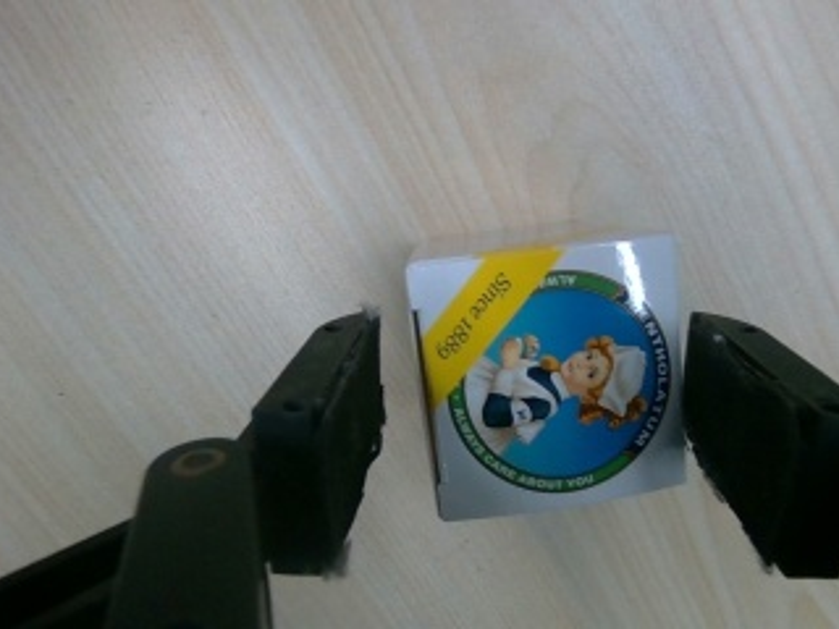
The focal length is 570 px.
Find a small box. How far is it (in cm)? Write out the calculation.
Position in the image: (546, 305)
Edge pixels: (424, 383), (676, 353)
Apparent size = sqrt((676 - 424)^2 + (383 - 353)^2) = 254 px
True size ≈ 4.5 cm
Depth = focal length * true size / apparent size = 570 * 4.5 / 254 = 10.1 cm
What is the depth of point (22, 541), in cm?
16.2
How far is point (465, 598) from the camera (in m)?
0.176
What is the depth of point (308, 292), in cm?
15.4
